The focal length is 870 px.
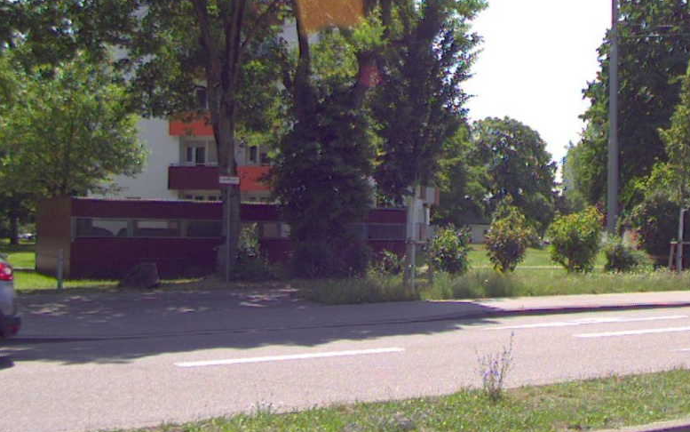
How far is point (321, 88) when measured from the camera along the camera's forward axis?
82.7 ft

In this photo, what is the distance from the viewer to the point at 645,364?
8.29m

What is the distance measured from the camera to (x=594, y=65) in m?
40.0

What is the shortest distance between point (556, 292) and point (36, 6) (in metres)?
13.5

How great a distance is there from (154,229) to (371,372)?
1794cm

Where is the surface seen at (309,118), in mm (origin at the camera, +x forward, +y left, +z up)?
(24501, 989, 2618)

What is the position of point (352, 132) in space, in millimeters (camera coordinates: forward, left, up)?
(24775, -238, 2286)

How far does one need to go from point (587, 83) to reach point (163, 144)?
835 inches

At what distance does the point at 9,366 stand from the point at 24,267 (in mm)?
1320

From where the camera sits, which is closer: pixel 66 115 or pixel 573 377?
pixel 573 377

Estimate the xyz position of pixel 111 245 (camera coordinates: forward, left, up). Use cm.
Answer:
(2483, 656, -80)

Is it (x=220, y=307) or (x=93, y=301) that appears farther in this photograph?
(x=220, y=307)

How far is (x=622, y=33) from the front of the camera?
37.3 metres

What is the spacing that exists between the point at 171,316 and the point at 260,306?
2.13 meters

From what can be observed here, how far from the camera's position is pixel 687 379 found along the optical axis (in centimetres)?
747

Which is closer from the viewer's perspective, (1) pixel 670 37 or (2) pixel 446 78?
(2) pixel 446 78

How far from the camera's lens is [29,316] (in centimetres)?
998

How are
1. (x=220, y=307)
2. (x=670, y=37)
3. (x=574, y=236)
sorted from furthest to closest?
1. (x=670, y=37)
2. (x=574, y=236)
3. (x=220, y=307)

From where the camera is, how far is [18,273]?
979 centimetres

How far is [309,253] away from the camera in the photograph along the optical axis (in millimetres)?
23261

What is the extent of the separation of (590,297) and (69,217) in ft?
46.7

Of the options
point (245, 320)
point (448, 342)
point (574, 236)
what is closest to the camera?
point (448, 342)

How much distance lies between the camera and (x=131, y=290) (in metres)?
18.0
